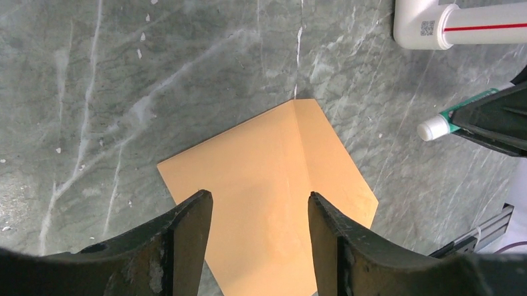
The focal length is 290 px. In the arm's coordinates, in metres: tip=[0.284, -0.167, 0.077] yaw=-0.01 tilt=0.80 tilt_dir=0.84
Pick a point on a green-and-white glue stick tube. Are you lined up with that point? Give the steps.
Green-and-white glue stick tube: at (436, 127)
Spot straight below the gripper: (209, 161)
Offset right in the picture: about 0.179 m
Offset up in the picture: about 0.017 m
Picture right, in the arm's axes = (cos(yaw), sin(yaw)) = (cos(-0.01), sin(-0.01)) = (1.000, -0.010)
Picture up, in the arm's axes = (-sin(yaw), cos(yaw)) = (0.010, 1.000)
Move = offset right * picture right + offset up * picture up = 0.179 * (1.000, -0.010) + 0.017 * (0.010, 1.000) = (0.179, 0.015) m
New position = tip + move = (0.284, -0.167) + (0.179, 0.015) = (0.463, -0.152) m
Length of the move = sqrt(0.179^2 + 0.015^2) = 0.180 m
Lined up (within 0.02 m)? 0.180 >= 0.02, so no
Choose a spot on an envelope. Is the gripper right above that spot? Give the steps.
Envelope: at (277, 158)
Spot straight below the gripper: (209, 161)
Offset right in the picture: about 0.058 m
Offset up in the picture: about -0.007 m
Picture right, in the arm's axes = (cos(yaw), sin(yaw)) = (cos(-0.01), sin(-0.01)) = (1.000, -0.010)
Picture up, in the arm's axes = (-sin(yaw), cos(yaw)) = (0.010, 1.000)
Move = offset right * picture right + offset up * picture up = 0.058 * (1.000, -0.010) + (-0.007) * (0.010, 1.000) = (0.058, -0.008) m
New position = tip + move = (0.284, -0.167) + (0.058, -0.008) = (0.342, -0.175) m
Length of the move = sqrt(0.058^2 + (-0.008)^2) = 0.059 m
Lined up (within 0.02 m)? 0.059 >= 0.02, so no
